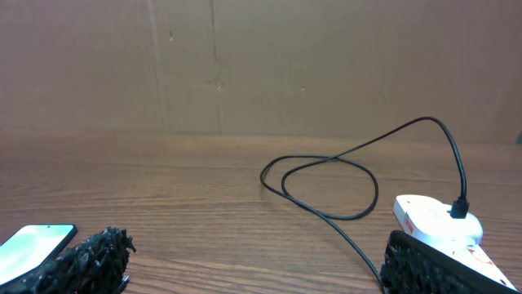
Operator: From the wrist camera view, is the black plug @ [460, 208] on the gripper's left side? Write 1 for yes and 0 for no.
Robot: 0
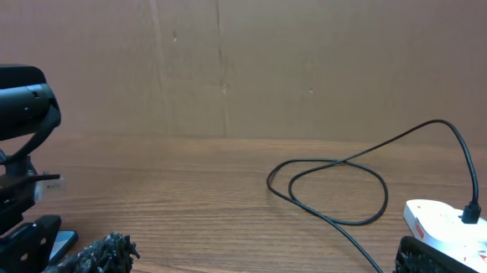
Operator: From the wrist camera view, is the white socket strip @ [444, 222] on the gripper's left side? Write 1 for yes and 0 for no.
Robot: 0
